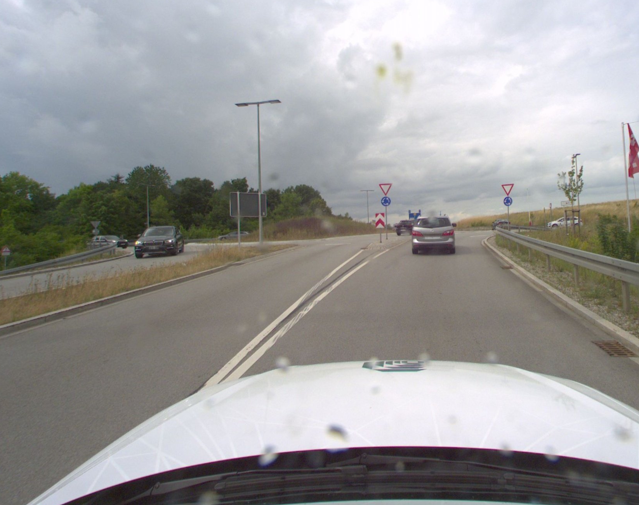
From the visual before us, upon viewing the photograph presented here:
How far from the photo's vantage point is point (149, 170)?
79534 millimetres

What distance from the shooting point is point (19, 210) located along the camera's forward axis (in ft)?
243

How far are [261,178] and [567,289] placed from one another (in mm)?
17272

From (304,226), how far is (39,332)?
1432 inches

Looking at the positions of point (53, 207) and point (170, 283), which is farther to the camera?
point (53, 207)

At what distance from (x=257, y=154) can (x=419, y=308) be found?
16.8 m

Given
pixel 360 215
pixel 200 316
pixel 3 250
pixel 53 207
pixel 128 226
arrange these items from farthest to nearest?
pixel 53 207 → pixel 128 226 → pixel 3 250 → pixel 360 215 → pixel 200 316

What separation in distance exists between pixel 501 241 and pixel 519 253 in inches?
130

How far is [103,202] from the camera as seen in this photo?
6760 cm

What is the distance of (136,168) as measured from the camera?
3228 inches

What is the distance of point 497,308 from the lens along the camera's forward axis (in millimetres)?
6039

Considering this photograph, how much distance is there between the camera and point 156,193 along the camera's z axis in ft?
265

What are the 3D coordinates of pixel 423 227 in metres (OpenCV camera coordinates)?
(4.04, -0.92, 13.91)

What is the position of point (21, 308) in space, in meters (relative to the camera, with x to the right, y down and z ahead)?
(-5.29, 0.95, 8.15)

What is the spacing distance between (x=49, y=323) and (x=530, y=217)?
67.0 m

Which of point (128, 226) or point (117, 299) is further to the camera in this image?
point (128, 226)

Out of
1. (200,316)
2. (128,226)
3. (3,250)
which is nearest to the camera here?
(200,316)

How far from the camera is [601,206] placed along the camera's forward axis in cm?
5854

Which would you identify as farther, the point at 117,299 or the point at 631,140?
the point at 631,140

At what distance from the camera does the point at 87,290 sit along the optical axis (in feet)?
27.2

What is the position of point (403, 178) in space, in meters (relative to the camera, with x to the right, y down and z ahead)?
(4.99, -4.26, 21.32)

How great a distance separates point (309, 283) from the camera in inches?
368

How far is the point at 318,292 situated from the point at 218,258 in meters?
7.27
